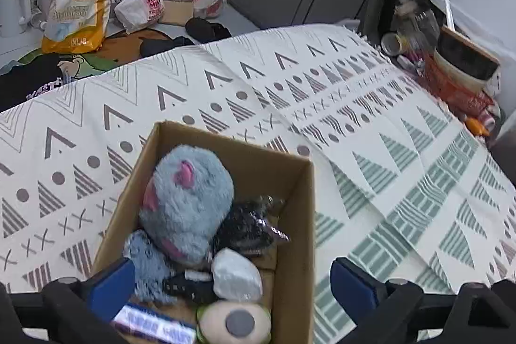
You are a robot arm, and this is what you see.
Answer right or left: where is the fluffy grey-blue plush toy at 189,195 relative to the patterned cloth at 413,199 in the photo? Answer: Left.
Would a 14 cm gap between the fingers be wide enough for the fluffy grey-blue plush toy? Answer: Yep.
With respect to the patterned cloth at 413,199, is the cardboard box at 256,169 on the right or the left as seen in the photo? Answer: Left.
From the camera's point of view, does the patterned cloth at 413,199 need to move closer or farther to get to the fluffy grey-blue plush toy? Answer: Closer.
